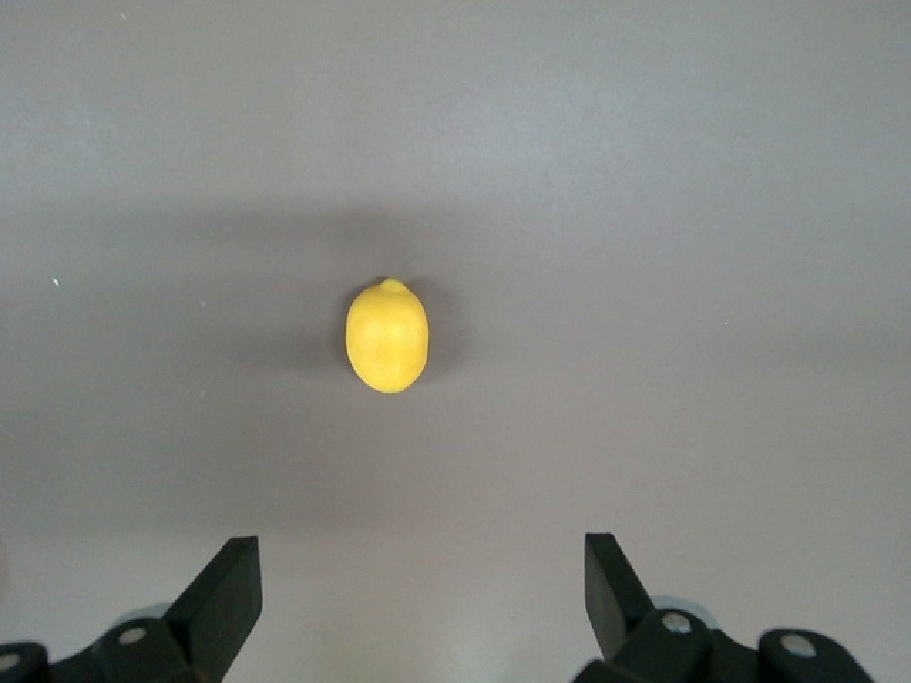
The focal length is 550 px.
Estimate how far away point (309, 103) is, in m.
0.415
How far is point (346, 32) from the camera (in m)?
0.401
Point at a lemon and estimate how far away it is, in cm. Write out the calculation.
Pixel: (387, 330)
Opposite edges: (387, 279), (387, 392)
Span in pixels = 392 - 279 = 113 px
True span ≈ 8.8 cm
Distance = focal length · true span / span in pixels = 550 · 8.8 / 113 = 42.8 cm
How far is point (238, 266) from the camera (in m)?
0.451
